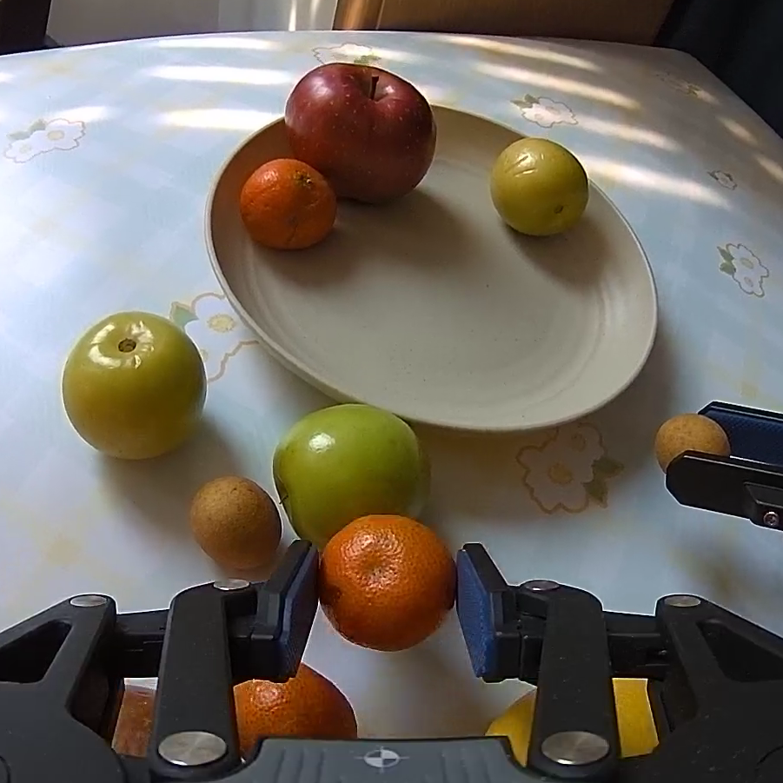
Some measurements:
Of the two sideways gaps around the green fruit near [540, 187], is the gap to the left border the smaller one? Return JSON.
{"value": "no"}
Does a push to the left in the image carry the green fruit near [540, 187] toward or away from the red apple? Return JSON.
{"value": "toward"}
